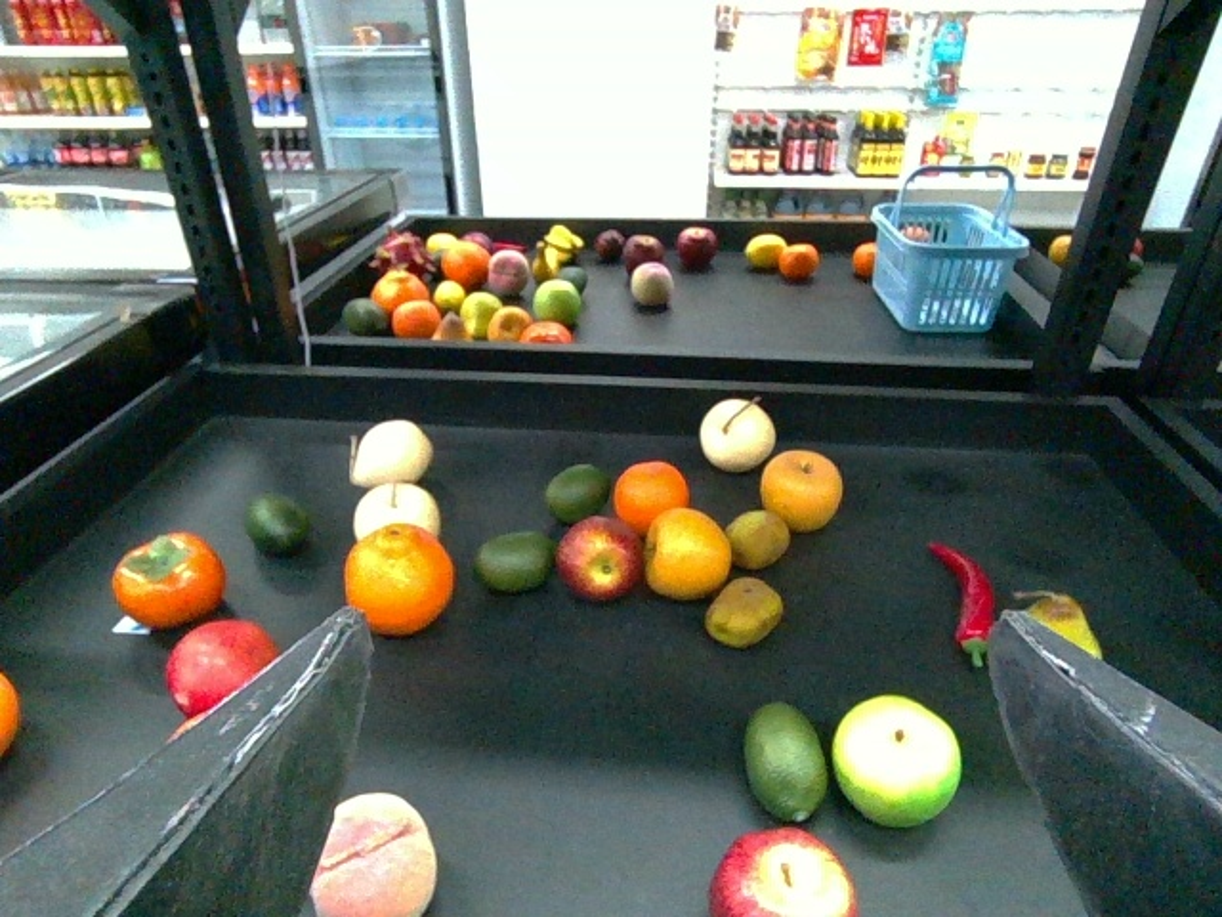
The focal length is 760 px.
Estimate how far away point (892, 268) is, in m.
1.484
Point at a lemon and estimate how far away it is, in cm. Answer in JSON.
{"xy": [766, 249], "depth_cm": 179.1}
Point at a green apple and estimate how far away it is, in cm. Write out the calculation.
Position in the image: (898, 765)
Endpoints: (853, 804), (941, 716)
Apparent size = sqrt((941 - 853)**2 + (804 - 716)**2) = 124 px
True size ~ 8.8 cm
Distance = focal length * true size / apparent size = 760 * 8.8 / 124 = 53.9 cm
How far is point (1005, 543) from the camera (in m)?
0.811
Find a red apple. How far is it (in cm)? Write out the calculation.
Position in the image: (600, 553)
Endpoints: (570, 529), (631, 589)
Apparent size = sqrt((631 - 570)**2 + (589 - 529)**2) = 86 px
True size ~ 8.2 cm
Distance = focal length * true size / apparent size = 760 * 8.2 / 86 = 72.5 cm
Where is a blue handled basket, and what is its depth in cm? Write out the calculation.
Position in the image: (944, 281)
Endpoints: (878, 251), (1029, 247)
Apparent size = sqrt((1029 - 878)**2 + (251 - 247)**2) = 151 px
True size ~ 29.3 cm
Distance = focal length * true size / apparent size = 760 * 29.3 / 151 = 147.5 cm
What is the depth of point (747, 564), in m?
0.770
